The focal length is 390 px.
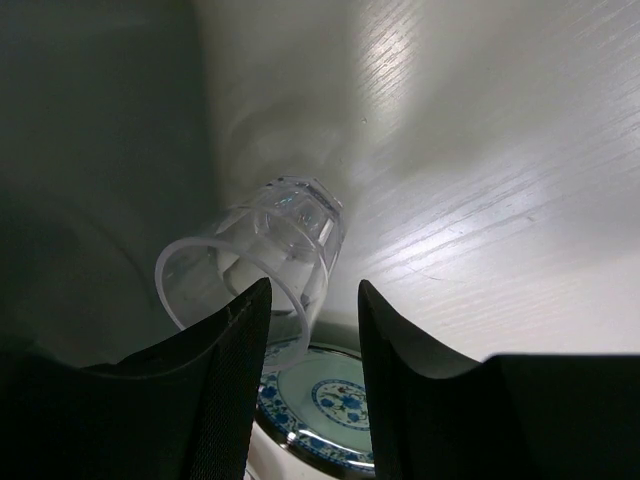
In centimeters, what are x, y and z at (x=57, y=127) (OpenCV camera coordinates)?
(-15.1, -6.1, 21.6)

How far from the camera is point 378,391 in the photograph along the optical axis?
8.7 centimetres

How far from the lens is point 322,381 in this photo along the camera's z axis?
26.1 centimetres

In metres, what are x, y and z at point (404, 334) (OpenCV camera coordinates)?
(0.018, 0.023, 0.091)

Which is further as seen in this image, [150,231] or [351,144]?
[150,231]

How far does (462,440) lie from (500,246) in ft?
0.46

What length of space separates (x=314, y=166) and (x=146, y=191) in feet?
0.34

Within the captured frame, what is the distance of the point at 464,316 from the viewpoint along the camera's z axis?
0.20m

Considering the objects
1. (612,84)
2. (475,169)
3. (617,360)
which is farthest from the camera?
(475,169)

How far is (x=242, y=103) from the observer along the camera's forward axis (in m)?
0.17

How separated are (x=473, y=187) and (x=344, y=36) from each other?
0.08m

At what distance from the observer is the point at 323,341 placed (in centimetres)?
24.3

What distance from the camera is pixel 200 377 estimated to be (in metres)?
0.07

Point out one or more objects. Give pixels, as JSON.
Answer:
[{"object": "tilted clear cup", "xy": [265, 255]}]

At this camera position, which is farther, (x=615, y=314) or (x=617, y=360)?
(x=615, y=314)

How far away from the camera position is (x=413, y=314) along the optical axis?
20.6 centimetres

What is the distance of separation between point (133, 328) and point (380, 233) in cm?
22.8

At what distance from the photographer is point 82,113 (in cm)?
20.4
